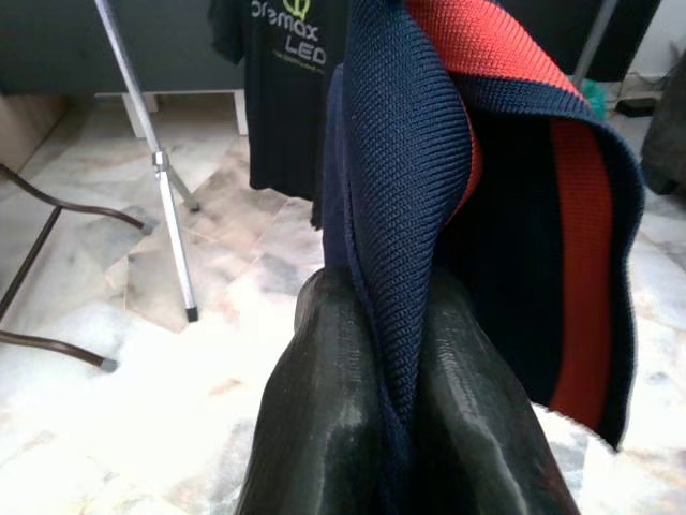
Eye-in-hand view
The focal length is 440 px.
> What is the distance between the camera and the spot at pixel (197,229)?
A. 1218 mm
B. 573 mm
A. 1218 mm
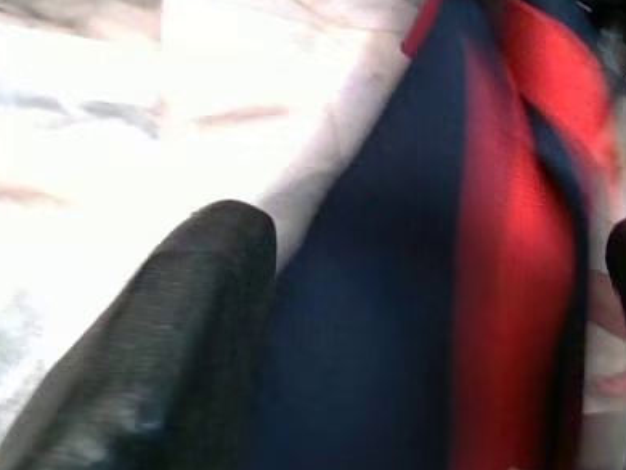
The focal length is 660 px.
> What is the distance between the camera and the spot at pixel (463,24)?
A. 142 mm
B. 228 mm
A. 142 mm
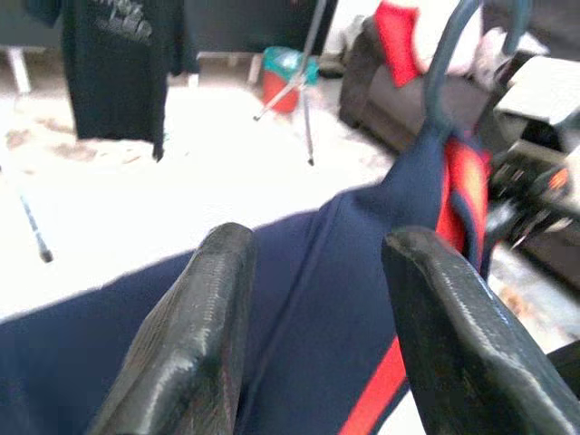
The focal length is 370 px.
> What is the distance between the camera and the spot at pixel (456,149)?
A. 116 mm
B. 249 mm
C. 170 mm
C. 170 mm
